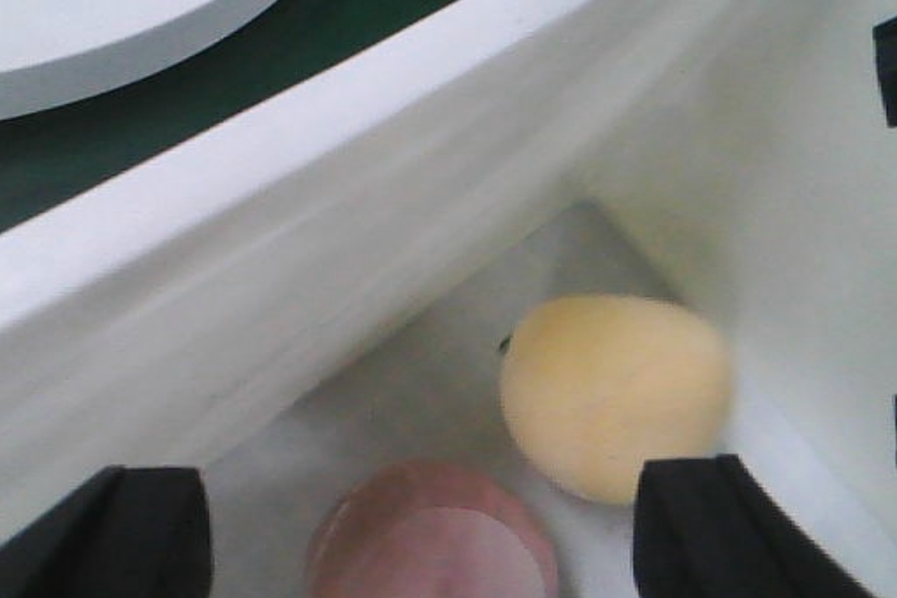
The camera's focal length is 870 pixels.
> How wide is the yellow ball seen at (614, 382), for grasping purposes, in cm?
Around 8.0 centimeters across.
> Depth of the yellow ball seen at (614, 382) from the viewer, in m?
It's about 0.297 meters away.
